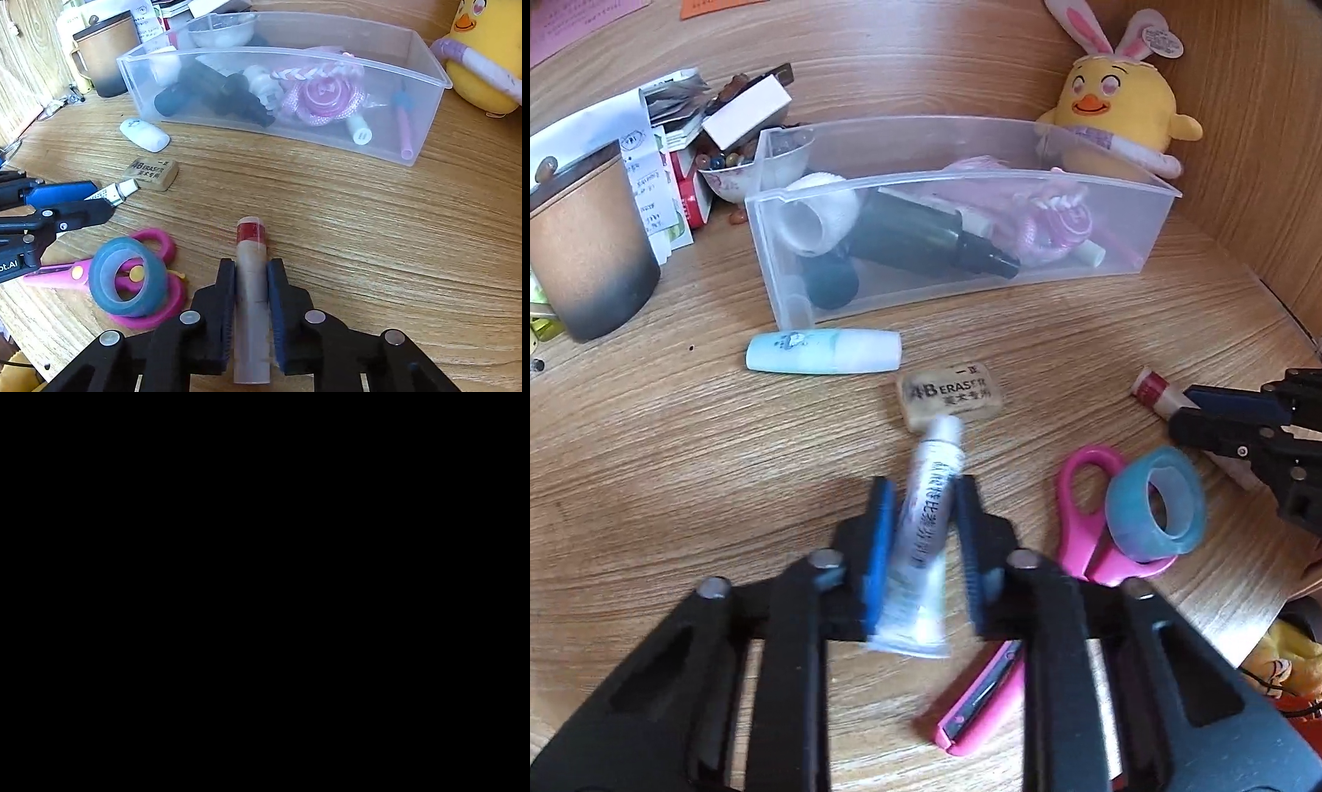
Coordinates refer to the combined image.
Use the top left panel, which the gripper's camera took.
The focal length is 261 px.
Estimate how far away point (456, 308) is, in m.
0.10
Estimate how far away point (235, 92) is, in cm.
18.0
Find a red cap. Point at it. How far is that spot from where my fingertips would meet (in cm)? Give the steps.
Where the fingertips would meet: at (249, 276), depth ≈ 12.9 cm
Red cap: at (251, 232), depth ≈ 13.0 cm
Ahead = object depth − fingertip depth = 13.0 − 12.9 = 0.1 cm
Right of the fingertips ≈ 0.1 cm
Down from the fingertips ≈ -2.2 cm
Straight-line distance = √(ahead² + right² + down²) = √(0.1² + 0.1² + (-2.2)²) = 2.2 cm
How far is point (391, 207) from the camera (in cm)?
14.7
